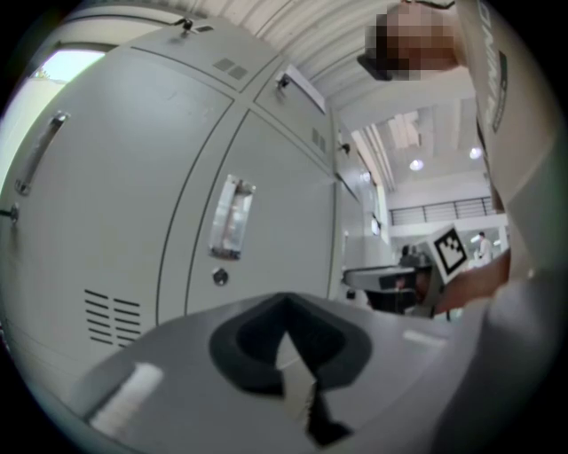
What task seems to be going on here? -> Someone seems to be using a hand-held gripper at a bank of metal lockers, perhaps to open or close a door.
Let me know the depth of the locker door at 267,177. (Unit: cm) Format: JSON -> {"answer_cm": 21.7}
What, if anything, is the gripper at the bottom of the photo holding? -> Nothing that can be clearly seen
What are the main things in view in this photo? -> Grey metal lockers, a person, a black-and-white square marker, a railing, ceiling lights
